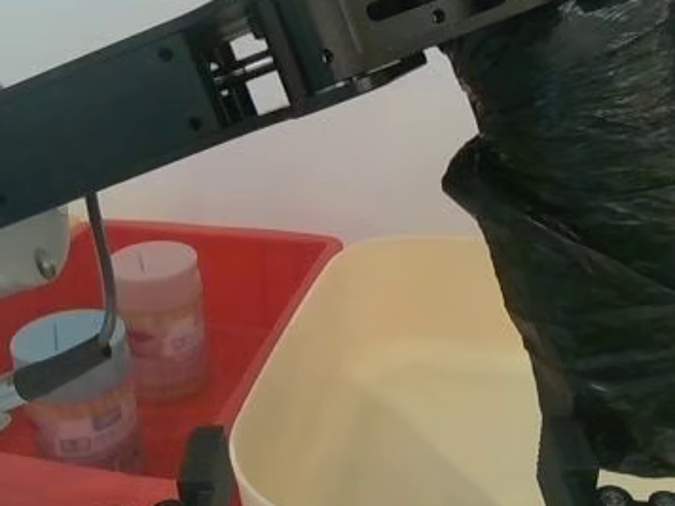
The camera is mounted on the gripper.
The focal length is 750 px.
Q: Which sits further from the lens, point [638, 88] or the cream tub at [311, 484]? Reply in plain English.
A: My answer is the cream tub at [311, 484].
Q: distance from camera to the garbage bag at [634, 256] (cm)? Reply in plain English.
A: The camera is 15.4 centimeters from the garbage bag at [634, 256].
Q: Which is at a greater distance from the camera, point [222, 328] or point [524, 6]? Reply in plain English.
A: Point [222, 328], I'd say.
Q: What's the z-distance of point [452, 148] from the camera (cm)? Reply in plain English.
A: Roughly 50.0 centimeters from the viewpoint.
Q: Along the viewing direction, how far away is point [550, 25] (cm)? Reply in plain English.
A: Estimated at 13.9 centimeters.
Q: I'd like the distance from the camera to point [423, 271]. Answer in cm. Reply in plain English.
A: The camera is 45.5 centimeters from point [423, 271].
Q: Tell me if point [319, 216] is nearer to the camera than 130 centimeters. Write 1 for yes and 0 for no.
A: 1
